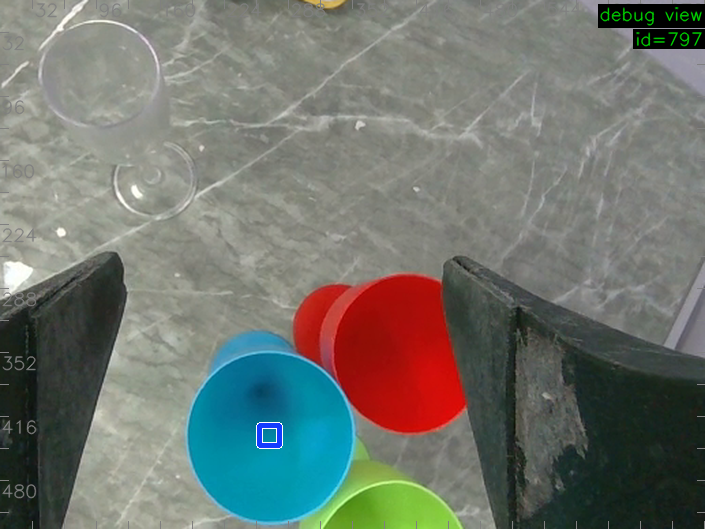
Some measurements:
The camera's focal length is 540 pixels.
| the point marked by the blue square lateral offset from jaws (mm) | left by 19 |
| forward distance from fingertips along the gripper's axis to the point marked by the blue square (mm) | 20 |
